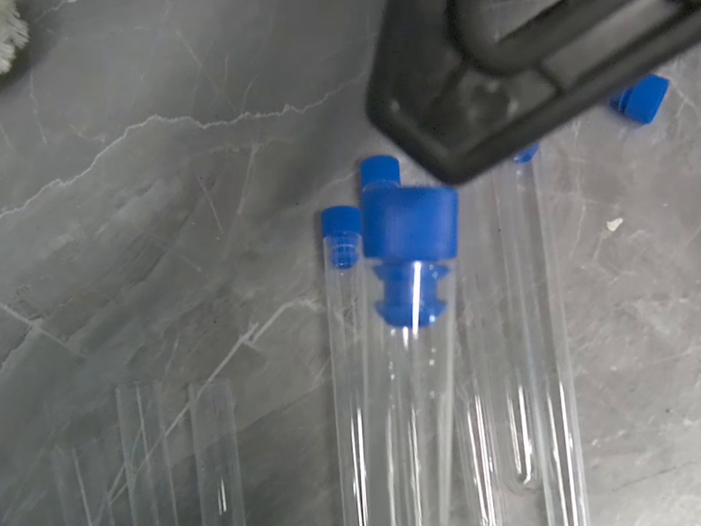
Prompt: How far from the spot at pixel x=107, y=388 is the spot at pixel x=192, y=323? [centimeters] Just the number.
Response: 4

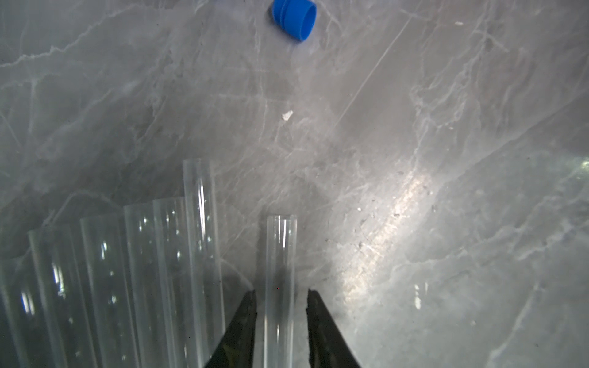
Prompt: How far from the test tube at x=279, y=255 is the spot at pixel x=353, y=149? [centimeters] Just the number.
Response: 7

